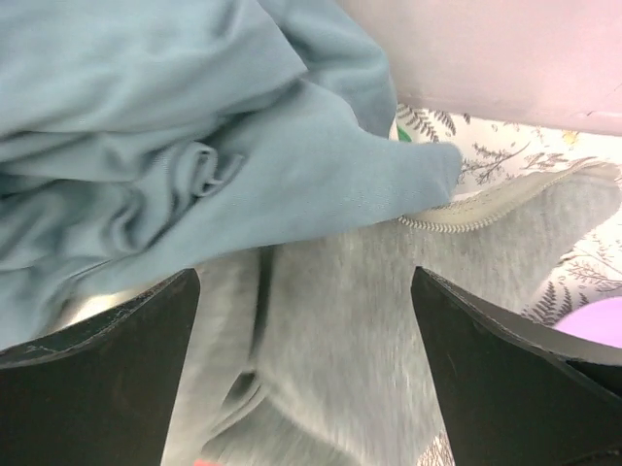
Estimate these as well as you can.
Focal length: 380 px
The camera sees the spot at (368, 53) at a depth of 21cm.
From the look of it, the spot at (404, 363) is 21cm from the camera.
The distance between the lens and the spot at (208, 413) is 17cm.
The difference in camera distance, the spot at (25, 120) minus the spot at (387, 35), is -17cm.
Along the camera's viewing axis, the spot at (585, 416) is 6cm out.
